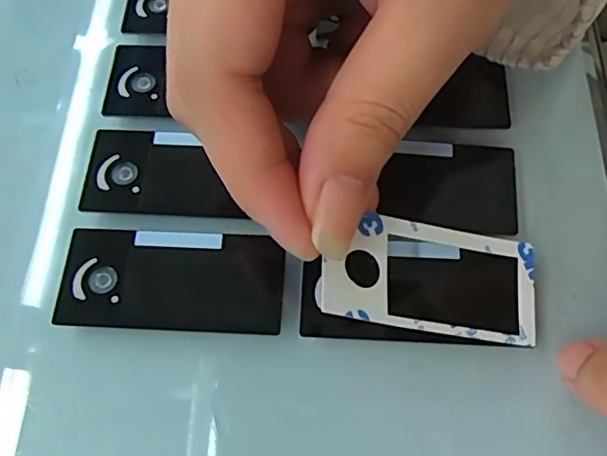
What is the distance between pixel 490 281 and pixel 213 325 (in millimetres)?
73

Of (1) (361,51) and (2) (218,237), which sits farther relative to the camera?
(2) (218,237)

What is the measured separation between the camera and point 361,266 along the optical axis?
0.438ft

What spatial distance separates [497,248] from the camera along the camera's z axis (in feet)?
0.48

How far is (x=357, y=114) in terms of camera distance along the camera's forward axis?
119 millimetres

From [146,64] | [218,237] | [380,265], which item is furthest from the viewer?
[146,64]

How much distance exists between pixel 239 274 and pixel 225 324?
0.01m

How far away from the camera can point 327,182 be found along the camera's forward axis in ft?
0.40

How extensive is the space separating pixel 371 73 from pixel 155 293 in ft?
0.26

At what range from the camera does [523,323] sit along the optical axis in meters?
0.14

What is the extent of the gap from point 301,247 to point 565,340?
0.260 ft

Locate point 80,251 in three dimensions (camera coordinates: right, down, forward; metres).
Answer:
(-0.062, 0.006, 0.156)

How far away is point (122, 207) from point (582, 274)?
13.2cm

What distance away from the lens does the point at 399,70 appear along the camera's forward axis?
117 millimetres

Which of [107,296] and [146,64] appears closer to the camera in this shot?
[107,296]

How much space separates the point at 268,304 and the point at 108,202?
0.183 feet

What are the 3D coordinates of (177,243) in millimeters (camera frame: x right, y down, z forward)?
(-35, 4, 156)

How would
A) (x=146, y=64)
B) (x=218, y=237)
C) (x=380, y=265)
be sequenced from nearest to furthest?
(x=380, y=265) < (x=218, y=237) < (x=146, y=64)

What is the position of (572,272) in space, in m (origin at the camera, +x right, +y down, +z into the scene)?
(0.076, 0.013, 0.159)

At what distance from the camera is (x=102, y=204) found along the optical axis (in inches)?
6.38

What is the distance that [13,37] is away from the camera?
1.31 meters

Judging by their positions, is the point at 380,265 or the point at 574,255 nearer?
the point at 380,265

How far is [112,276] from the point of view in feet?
0.50
